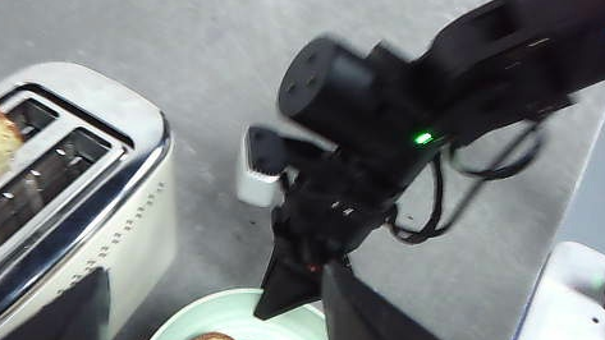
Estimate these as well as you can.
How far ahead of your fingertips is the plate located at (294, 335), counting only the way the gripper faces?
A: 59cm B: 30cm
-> B
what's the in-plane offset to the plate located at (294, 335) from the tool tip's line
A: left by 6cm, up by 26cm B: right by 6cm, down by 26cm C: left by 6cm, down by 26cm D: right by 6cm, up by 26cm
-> B
